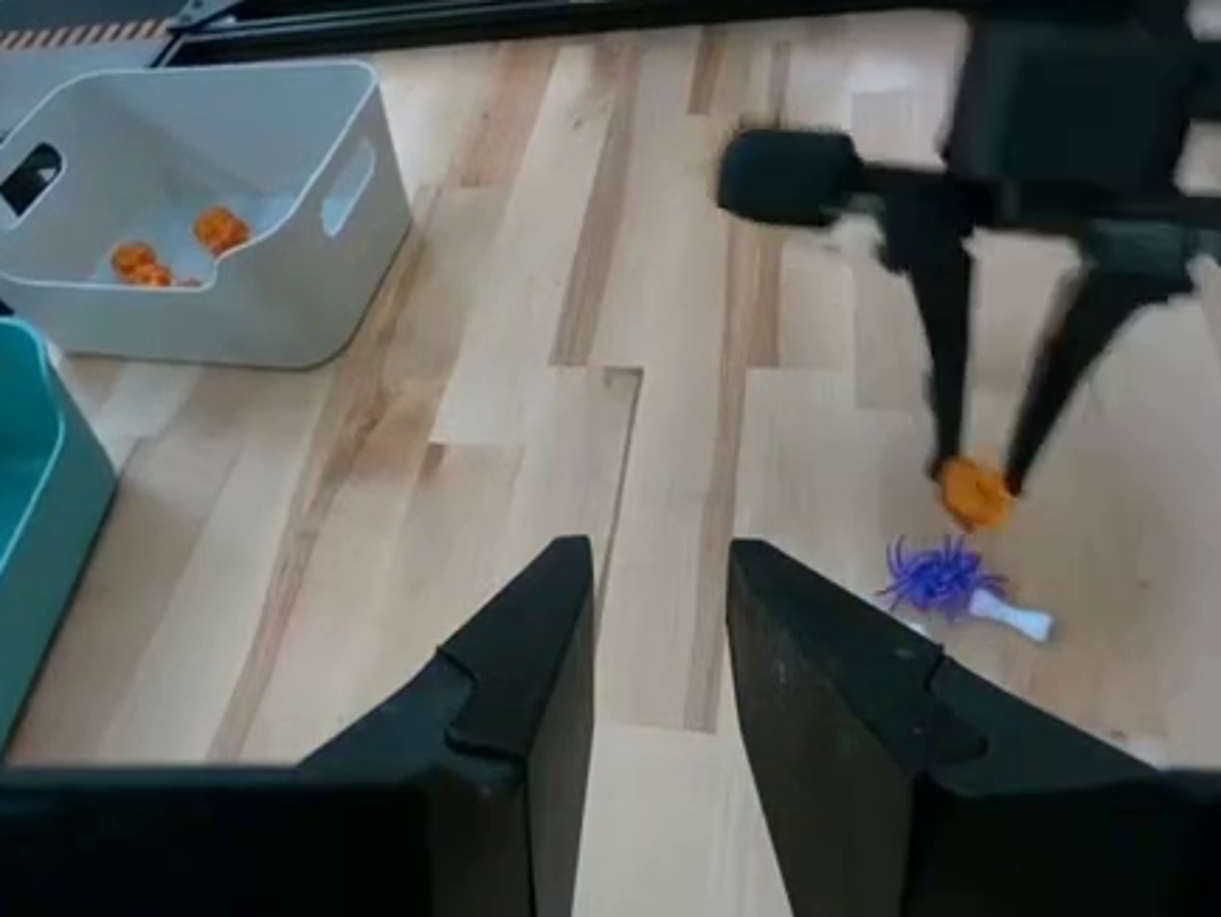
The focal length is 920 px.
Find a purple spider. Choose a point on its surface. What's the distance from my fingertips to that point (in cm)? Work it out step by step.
Where the fingertips would meet: pixel (663, 578), depth: about 11.0 cm
Purple spider: pixel (938, 575), depth: about 30.9 cm
Forward = object depth - fingertip depth = 30.9 - 11.0 = 19.9 cm
Right of the fingertips: about 11.2 cm
Down from the fingertips: about 3.4 cm
Total distance = sqrt(forward^2 + right^2 + down^2) = sqrt(19.9^2 + 11.2^2 + 3.4^2) = 23.1 cm
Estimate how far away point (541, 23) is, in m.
0.573
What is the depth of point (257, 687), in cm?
33.1
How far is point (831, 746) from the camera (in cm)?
7.4
